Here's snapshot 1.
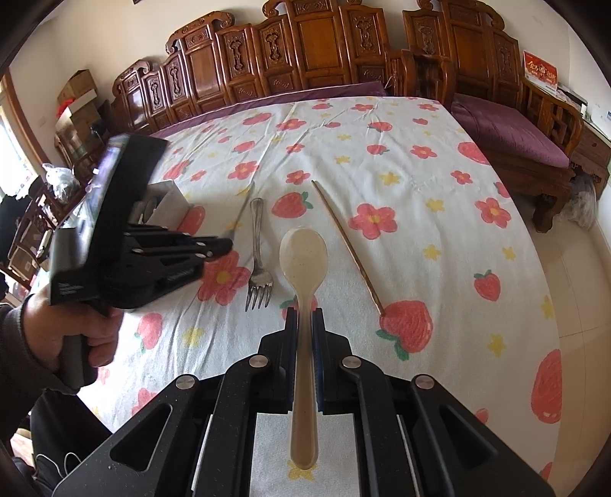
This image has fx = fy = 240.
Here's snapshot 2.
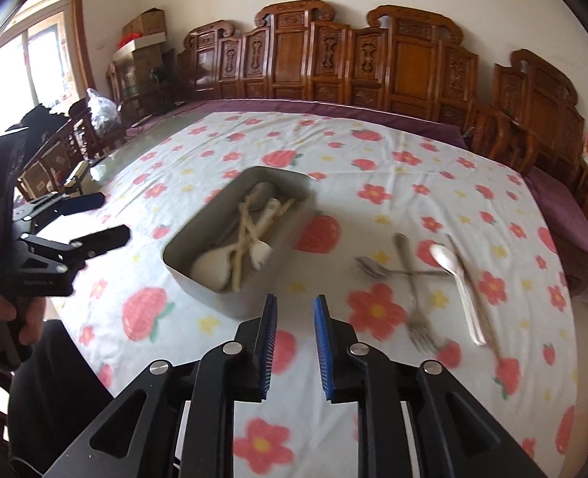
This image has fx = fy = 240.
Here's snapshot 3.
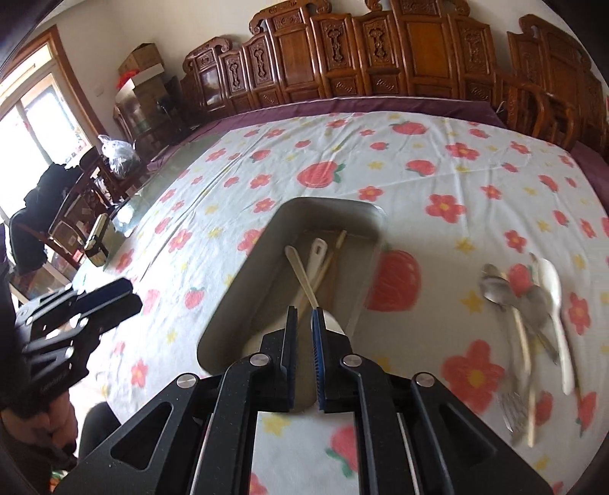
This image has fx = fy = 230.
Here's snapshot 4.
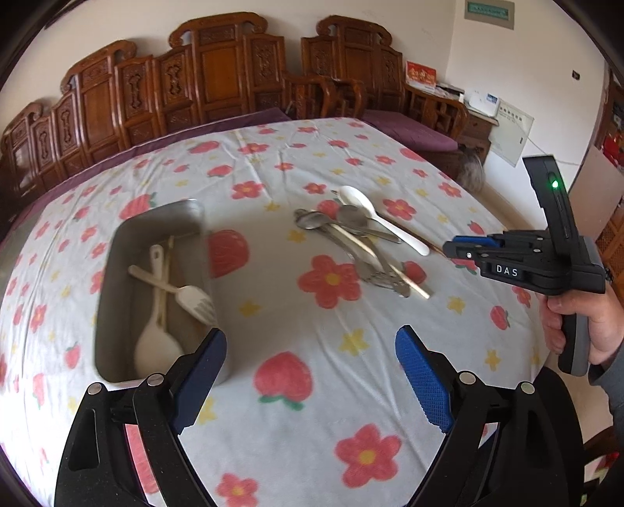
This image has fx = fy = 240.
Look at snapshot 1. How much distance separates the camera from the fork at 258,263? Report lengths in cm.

Around 25.1 centimetres.

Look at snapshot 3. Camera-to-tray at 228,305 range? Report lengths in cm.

Around 21.0 centimetres.

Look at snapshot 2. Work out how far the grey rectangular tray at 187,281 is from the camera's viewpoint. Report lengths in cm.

Around 22.3 centimetres.

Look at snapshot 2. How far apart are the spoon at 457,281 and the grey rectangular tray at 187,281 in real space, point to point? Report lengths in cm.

Around 31.8 centimetres.

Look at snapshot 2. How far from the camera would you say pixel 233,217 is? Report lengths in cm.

Around 35.5 centimetres.

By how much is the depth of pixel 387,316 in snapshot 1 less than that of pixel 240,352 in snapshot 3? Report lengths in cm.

3.1 centimetres.

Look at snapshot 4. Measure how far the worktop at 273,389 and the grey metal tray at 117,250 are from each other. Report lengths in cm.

Around 23.4 centimetres.

